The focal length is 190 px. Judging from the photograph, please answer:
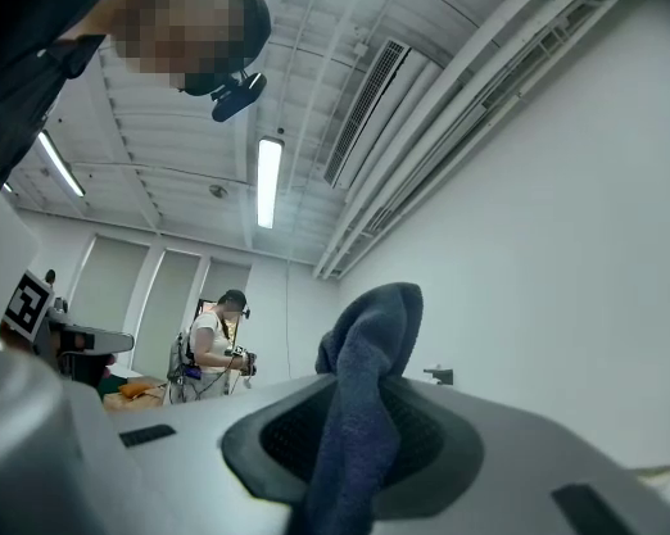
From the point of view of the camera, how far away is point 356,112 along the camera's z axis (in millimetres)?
1139

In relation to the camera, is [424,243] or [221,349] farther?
[424,243]

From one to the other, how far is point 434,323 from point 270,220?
1.924 m

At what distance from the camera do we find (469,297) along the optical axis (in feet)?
3.052

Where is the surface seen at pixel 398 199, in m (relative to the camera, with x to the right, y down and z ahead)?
(0.582, -0.643, 1.707)

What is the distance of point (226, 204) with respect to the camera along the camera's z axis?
7.739 ft

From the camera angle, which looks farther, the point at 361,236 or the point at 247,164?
the point at 361,236

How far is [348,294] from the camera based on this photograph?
285.1cm

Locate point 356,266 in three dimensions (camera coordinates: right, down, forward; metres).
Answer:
(0.304, -0.021, 2.774)

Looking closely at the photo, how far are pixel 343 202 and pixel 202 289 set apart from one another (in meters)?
2.523

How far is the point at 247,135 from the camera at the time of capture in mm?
1351

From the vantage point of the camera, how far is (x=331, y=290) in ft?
10.877

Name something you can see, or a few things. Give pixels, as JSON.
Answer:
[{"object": "fabric", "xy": [363, 394]}]

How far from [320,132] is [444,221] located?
1.241 m

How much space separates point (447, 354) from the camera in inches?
38.14

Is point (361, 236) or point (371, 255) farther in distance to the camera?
point (361, 236)

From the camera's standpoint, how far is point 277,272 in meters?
3.180

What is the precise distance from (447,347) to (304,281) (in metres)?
2.562
